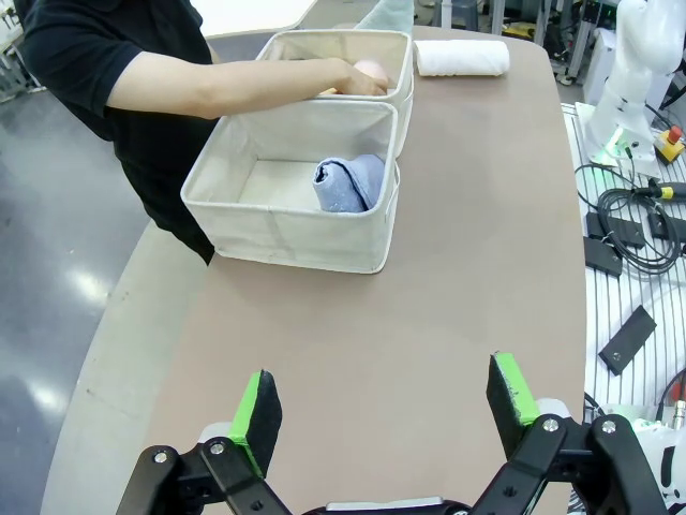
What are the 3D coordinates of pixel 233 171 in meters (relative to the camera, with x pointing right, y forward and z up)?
(-0.186, 0.635, 0.156)

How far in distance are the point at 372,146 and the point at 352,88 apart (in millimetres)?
104

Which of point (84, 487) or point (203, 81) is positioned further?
point (84, 487)

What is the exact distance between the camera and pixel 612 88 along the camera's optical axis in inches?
27.32

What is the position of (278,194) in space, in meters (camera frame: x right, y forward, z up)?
(-0.111, 0.662, 0.118)

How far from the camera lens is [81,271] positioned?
1.765 metres

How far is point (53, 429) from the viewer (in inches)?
52.83

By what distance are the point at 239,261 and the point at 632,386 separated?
2.439 feet

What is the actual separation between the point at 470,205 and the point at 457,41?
1.325 ft

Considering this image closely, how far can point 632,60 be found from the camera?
60.1 centimetres

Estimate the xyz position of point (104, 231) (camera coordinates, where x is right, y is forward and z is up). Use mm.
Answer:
(-1323, 1884, 175)

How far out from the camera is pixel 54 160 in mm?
2343

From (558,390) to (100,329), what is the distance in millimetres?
1814

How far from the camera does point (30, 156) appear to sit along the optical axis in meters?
2.456

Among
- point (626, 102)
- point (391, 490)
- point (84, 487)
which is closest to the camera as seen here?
point (391, 490)

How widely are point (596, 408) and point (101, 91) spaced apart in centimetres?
92.7

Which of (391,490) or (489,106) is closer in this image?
(391,490)

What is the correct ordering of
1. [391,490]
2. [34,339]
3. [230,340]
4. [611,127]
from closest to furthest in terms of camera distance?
[391,490] < [230,340] < [611,127] < [34,339]

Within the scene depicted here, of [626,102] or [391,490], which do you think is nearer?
[391,490]

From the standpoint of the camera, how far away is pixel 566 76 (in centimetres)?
202.5

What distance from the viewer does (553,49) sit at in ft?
6.403

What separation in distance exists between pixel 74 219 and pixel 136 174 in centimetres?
180.6

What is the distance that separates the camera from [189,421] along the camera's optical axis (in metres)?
0.491
